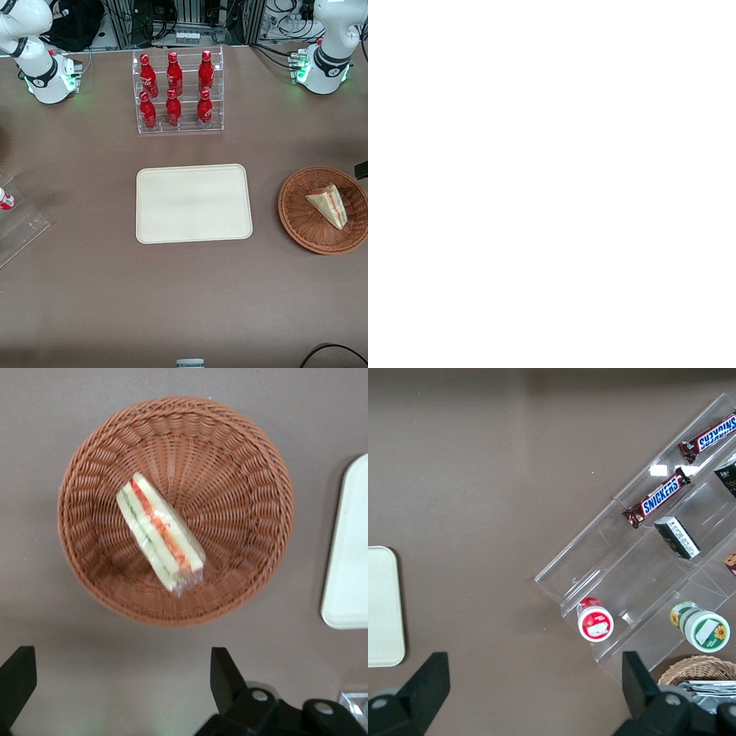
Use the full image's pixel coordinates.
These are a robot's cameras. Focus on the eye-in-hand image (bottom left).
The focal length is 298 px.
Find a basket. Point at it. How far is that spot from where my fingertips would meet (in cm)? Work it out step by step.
Where the fingertips would meet: at (125, 651), depth ≈ 16.3 cm
Basket: at (238, 484), depth ≈ 39.1 cm
Forward = object depth - fingertip depth = 39.1 - 16.3 = 22.8 cm
Right of the fingertips ≈ 13.1 cm
Down from the fingertips ≈ -14.7 cm
Distance = √(forward² + right² + down²) = √(22.8² + 13.1² + (-14.7)²) = 30.1 cm
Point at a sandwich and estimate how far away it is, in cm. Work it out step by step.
Location: (161, 541)
Opposite edges: (140, 547), (180, 518)
Apparent size = √((180 - 140)² + (547 - 518)²) = 49 px
Real size ≈ 5.6 cm
Distance from the camera = focal length · real size / apparent size = 298 · 5.6 / 49 = 34.1 cm
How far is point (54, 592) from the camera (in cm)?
47.2
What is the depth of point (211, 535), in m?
0.42
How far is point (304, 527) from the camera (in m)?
0.42
